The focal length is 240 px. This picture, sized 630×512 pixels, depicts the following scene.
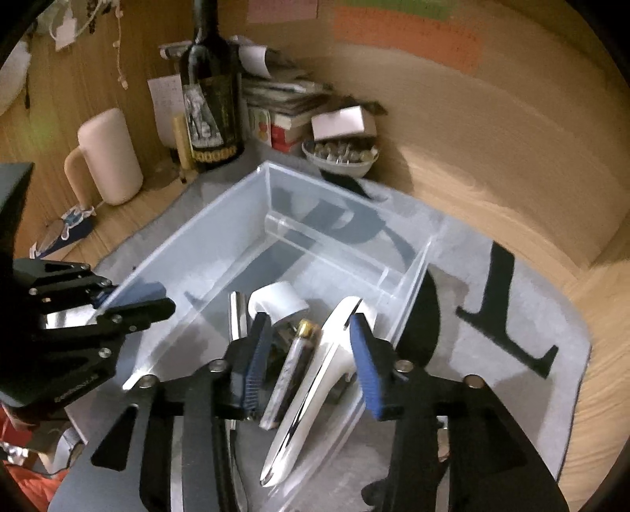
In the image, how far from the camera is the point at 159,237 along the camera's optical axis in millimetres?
253

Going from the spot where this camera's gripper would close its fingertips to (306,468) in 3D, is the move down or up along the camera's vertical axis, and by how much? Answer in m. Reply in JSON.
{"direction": "down", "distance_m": 0.101}

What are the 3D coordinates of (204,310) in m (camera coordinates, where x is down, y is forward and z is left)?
(0.044, 0.201, 0.093)

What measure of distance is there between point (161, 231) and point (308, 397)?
9.87 inches

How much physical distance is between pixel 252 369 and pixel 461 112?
0.36 m

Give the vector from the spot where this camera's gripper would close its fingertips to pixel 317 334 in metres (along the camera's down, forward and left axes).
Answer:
(0.014, 0.035, -0.005)

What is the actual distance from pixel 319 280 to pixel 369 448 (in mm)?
155

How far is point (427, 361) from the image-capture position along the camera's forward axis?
0.18m

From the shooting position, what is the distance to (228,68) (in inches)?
8.10

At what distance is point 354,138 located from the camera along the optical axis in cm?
30.7

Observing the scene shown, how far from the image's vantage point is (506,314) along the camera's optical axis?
0.21 metres

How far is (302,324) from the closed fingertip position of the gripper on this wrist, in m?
0.03

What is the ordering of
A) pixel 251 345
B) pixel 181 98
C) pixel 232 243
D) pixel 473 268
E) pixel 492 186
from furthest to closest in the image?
pixel 181 98 → pixel 492 186 → pixel 473 268 → pixel 232 243 → pixel 251 345

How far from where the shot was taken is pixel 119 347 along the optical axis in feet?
0.34

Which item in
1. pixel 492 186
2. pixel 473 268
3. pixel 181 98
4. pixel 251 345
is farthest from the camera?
pixel 181 98

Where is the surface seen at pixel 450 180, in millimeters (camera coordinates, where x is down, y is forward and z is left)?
(-121, 305, -212)

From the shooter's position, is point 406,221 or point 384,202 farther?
point 384,202

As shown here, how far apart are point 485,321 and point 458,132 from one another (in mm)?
247

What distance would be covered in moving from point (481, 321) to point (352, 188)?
223mm

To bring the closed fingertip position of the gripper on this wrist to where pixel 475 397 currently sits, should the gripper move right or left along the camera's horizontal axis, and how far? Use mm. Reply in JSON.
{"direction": "right", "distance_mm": 54}

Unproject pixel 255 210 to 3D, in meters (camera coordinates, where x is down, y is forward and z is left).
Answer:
(-0.050, 0.231, 0.052)

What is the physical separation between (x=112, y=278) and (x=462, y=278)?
0.40 m

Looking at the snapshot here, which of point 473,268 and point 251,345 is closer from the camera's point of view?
point 251,345

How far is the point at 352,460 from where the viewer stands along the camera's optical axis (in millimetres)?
131

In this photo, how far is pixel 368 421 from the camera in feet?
0.50

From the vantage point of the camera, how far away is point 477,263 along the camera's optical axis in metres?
0.25
